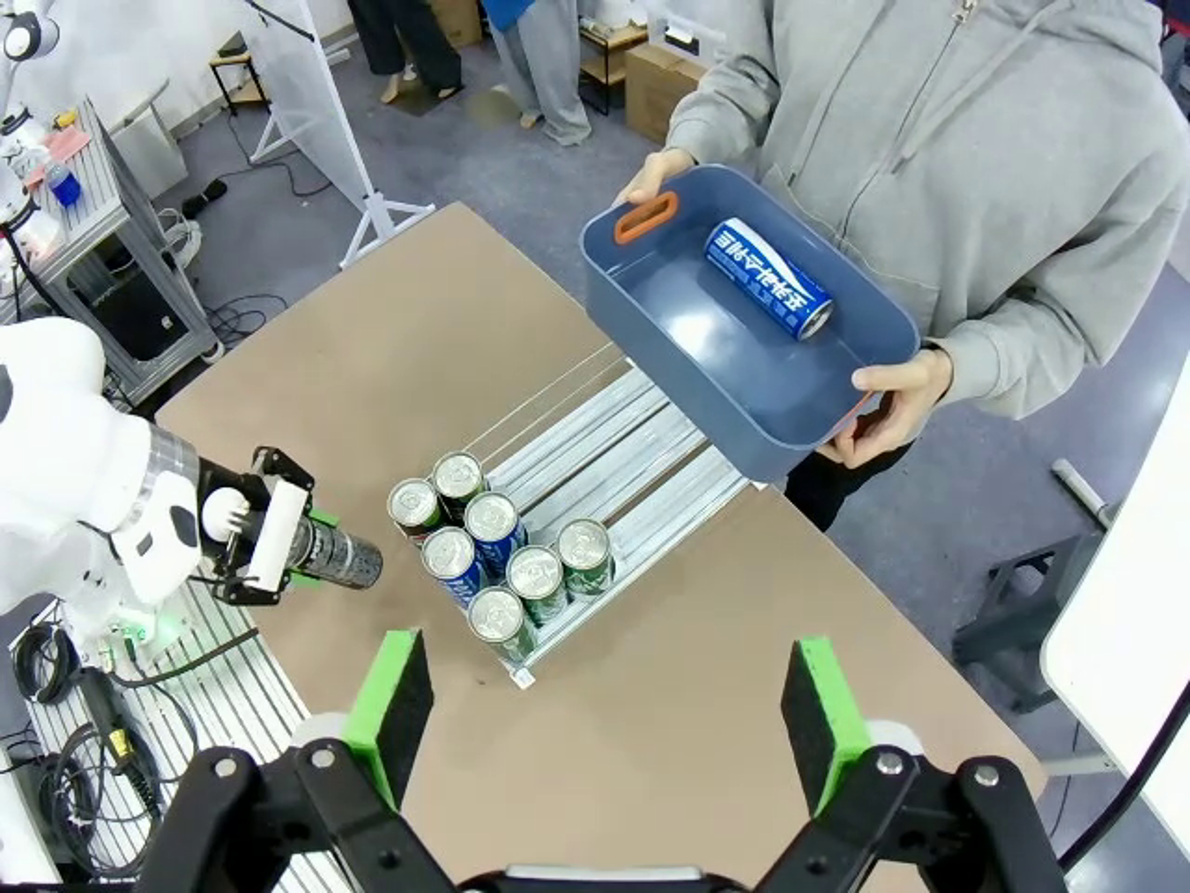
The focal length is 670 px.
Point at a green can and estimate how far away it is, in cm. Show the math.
Position in the image: (584, 544)
Edges: (564, 564), (612, 554)
Size in pixels = sqrt((612 - 564)^2 + (564 - 554)^2) = 49 px
Physical size: about 4.5 cm
Depth = focal length * physical size / size in pixels = 670 * 4.5 / 49 = 61.5 cm
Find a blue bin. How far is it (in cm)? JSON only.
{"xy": [766, 395], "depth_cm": 62.7}
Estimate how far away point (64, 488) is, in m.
0.34
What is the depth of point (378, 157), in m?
2.36
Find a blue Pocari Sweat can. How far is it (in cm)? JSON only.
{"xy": [774, 283], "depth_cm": 61.9}
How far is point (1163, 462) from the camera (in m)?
0.79
